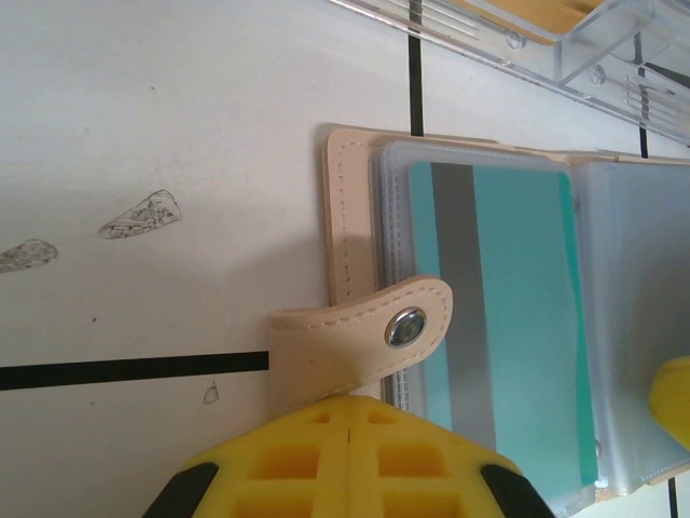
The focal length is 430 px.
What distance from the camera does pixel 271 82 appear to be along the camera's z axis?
0.097 meters

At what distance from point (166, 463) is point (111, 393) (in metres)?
0.017

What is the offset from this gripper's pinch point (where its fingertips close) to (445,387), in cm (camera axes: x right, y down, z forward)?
(2.2, -0.5, 0.3)

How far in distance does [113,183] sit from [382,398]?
0.071 m

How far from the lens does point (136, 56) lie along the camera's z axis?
0.085 m

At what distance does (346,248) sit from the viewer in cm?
10.0

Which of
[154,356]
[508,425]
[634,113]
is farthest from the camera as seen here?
[634,113]

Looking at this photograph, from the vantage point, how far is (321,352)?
8.2 cm

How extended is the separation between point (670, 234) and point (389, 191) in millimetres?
115

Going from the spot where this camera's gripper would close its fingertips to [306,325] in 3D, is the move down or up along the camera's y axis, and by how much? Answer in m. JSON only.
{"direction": "up", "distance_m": 0.022}

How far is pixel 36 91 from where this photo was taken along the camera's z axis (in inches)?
3.06

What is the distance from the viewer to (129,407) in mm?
80

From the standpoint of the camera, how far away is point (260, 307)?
3.60 inches

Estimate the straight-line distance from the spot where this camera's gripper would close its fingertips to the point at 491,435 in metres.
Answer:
0.036

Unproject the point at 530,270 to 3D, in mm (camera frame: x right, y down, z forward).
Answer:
(50, 2, 112)

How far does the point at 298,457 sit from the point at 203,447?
0.079 ft

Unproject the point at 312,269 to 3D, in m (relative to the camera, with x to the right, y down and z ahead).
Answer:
(-0.007, 0.002, 0.096)

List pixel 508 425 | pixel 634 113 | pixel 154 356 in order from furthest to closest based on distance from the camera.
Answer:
pixel 634 113
pixel 508 425
pixel 154 356

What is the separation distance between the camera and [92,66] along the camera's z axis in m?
0.082

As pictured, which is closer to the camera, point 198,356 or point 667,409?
point 198,356

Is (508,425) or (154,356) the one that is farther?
(508,425)

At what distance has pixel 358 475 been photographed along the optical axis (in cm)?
6.1

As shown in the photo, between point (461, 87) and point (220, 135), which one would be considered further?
point (461, 87)

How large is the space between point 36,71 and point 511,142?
11.7cm

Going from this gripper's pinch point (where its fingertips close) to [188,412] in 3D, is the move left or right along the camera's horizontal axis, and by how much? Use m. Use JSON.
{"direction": "left", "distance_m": 0.032}

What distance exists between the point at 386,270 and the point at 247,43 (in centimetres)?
6.0

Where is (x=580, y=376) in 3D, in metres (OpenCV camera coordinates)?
(0.066, 0.032, 0.118)
